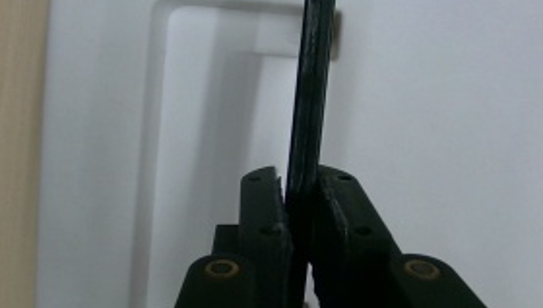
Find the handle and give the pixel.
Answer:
(313,86)

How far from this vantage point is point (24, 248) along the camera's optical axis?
0.917 feet

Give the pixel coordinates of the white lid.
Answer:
(447, 86)

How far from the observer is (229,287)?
6.4 cm

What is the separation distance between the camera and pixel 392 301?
0.07m

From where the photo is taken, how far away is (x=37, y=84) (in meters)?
0.28

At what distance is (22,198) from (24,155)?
0.03 m

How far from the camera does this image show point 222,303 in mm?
61

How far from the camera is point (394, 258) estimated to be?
75mm

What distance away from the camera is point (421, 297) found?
0.06 metres

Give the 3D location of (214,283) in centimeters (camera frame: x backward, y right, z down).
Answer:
(-6.5, -0.9, 2.0)

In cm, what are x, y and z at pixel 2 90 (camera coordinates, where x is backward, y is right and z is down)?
(-27.5, -17.9, -4.3)

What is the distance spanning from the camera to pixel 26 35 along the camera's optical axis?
0.27 m
